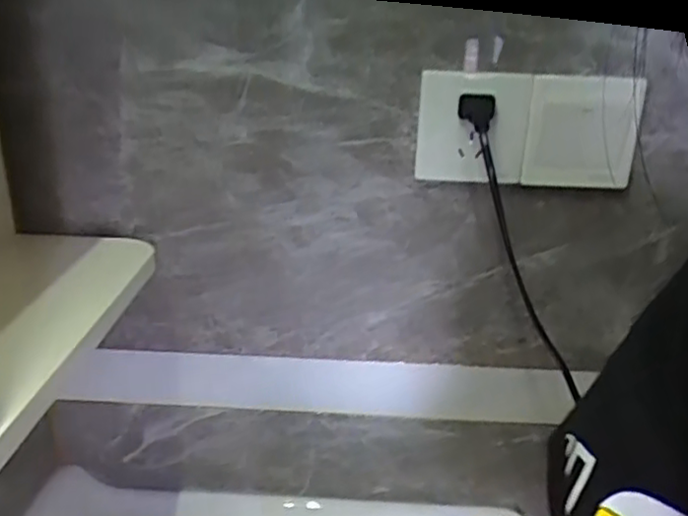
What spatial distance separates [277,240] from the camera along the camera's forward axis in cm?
58.9

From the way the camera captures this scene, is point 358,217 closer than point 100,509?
Yes

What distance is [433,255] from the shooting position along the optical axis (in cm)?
58.7

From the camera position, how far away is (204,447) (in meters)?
0.694

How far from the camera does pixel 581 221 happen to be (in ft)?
1.846

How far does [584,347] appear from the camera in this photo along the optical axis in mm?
611

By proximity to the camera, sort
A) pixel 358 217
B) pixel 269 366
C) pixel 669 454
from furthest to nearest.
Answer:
pixel 269 366, pixel 358 217, pixel 669 454

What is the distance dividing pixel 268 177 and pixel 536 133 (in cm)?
22.0

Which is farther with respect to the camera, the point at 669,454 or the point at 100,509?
the point at 100,509

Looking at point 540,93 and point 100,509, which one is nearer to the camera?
point 540,93

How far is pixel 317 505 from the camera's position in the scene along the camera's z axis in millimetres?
691

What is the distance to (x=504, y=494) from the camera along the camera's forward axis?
2.222ft

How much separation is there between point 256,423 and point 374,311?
0.179m

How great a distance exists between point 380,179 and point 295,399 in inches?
9.54

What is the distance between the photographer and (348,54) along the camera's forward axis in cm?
52.1

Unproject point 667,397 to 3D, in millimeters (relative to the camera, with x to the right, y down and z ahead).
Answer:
(144, 62, 298)

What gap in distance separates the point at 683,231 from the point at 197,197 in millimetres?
417

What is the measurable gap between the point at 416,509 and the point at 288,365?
0.205 metres

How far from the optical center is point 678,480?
296 mm

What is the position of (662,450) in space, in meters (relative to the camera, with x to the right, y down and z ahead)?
(0.144, 0.087, 0.303)

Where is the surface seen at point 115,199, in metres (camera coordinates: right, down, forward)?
(-0.201, -0.052, 0.592)

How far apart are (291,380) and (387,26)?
34.0 cm

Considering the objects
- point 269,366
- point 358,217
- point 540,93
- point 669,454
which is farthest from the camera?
point 269,366
